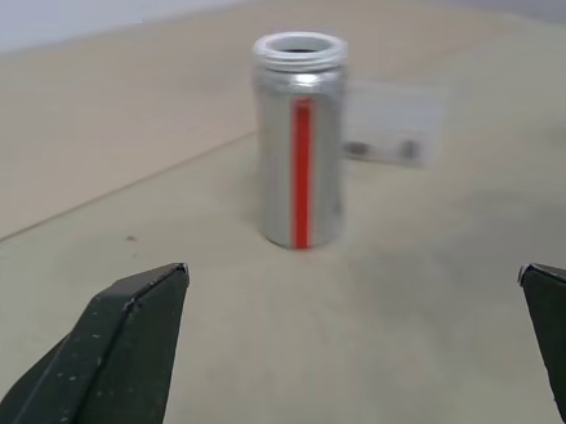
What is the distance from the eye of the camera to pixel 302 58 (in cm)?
25.3

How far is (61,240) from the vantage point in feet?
1.021

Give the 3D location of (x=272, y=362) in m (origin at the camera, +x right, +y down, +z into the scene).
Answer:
(-0.004, 0.068, 0.224)

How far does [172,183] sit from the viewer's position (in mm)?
363

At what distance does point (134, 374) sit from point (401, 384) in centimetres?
16.3

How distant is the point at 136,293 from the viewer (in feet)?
0.258

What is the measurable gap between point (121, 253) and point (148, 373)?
233mm

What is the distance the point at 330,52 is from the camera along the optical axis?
260 mm

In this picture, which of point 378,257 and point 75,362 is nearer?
point 75,362

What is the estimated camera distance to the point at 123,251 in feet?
0.983

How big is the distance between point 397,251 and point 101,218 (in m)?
0.188

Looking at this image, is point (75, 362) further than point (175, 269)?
No

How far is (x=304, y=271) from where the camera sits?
27.9cm

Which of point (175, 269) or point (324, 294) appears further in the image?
point (324, 294)

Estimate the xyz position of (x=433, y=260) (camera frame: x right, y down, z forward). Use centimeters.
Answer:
(8.5, 2.8, 28.1)

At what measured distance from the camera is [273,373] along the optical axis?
21.8 centimetres

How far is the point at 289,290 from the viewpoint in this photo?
0.874 feet

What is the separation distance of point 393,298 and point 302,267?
2.13 inches

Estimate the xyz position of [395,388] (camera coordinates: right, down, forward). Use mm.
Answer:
(48, 75, 208)

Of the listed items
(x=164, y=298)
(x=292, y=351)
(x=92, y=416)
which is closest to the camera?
(x=92, y=416)

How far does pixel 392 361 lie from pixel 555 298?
14.2cm

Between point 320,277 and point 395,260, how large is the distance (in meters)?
0.045

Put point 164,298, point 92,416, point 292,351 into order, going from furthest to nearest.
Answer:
1. point 292,351
2. point 164,298
3. point 92,416
